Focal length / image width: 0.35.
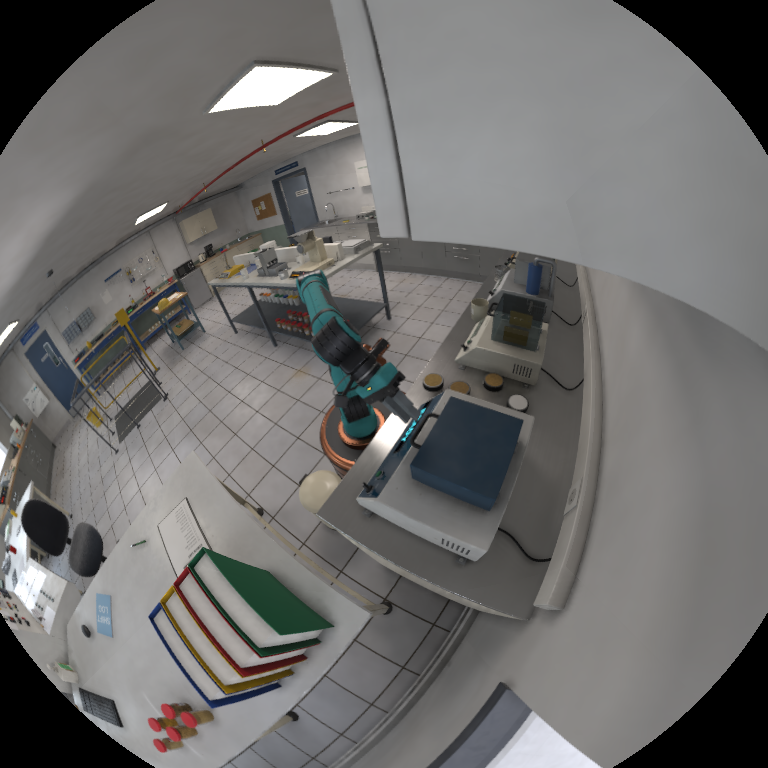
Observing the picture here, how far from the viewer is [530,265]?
0.988 metres

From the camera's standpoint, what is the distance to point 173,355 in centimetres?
361.9

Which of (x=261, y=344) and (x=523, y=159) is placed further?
(x=261, y=344)

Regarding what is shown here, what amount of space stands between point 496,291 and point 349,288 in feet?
10.086

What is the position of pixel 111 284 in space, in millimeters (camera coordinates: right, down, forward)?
(-5921, -2162, 3392)

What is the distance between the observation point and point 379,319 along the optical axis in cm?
307.4

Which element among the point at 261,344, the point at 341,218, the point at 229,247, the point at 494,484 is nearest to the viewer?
the point at 494,484

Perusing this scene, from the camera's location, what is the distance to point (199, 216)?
173.83 inches

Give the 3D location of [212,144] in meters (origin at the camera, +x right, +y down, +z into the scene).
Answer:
(-1.594, -2.226, 1.415)

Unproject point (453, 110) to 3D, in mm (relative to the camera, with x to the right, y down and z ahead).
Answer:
(27, -107, 64)

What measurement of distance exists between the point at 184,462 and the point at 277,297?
2.903 meters

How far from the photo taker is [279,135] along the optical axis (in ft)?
5.953

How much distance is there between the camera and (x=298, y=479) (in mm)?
1747

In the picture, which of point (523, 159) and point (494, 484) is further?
point (494, 484)

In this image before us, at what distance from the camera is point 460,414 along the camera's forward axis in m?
0.572

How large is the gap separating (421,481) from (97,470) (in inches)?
168.98

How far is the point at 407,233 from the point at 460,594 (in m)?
0.672

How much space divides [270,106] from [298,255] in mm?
1444

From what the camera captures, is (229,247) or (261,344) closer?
(261,344)

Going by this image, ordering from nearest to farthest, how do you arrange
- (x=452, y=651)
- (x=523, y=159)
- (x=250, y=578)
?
1. (x=523, y=159)
2. (x=250, y=578)
3. (x=452, y=651)

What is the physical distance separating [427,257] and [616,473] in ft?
12.339

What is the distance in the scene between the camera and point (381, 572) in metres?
1.235

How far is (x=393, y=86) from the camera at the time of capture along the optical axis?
0.064 metres
